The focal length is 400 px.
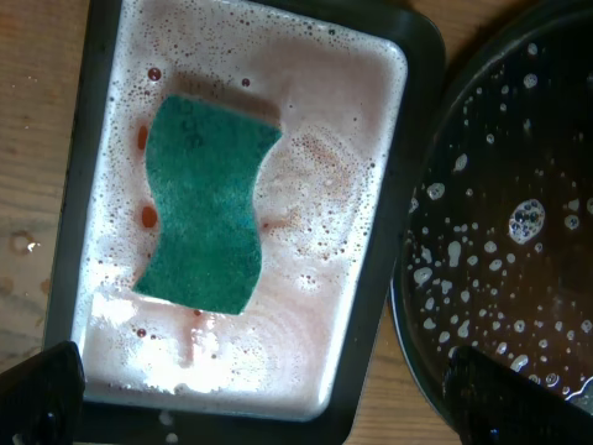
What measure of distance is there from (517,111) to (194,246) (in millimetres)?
233

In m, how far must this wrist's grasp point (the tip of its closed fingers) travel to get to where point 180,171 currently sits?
0.148

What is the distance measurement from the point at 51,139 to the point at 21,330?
12.0 cm

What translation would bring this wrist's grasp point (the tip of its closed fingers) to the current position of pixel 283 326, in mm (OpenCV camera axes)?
(-1, 36, 173)

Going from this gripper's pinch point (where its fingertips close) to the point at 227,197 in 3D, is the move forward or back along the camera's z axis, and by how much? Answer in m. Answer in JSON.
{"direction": "forward", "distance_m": 0.131}

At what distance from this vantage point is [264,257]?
0.257 metres

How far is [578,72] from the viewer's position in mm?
289

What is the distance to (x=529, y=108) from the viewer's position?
0.285 m

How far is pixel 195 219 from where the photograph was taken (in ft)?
0.736

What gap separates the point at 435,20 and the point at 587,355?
0.925ft

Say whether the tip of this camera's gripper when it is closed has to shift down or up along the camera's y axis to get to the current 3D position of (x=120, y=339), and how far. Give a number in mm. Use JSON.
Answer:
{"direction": "down", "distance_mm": 39}

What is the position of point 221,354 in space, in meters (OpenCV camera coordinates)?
(-0.050, 0.086, 0.260)

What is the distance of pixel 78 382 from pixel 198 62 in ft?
0.620

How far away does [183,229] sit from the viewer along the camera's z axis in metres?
0.224

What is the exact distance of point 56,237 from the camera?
23.1 cm

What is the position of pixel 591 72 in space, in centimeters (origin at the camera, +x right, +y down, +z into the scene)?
(20.2, -10.4, 29.1)

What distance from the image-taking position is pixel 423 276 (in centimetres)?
28.8

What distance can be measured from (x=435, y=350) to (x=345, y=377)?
0.073 metres

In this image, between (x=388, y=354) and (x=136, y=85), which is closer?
(x=136, y=85)

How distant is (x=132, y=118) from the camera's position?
0.733ft

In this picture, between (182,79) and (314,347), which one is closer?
(182,79)

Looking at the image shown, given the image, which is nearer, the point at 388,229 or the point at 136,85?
the point at 136,85

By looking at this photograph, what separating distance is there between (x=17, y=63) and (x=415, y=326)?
0.994 feet

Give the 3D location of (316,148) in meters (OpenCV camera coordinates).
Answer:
(0.012, -0.046, 0.253)

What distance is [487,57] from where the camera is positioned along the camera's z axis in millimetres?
269
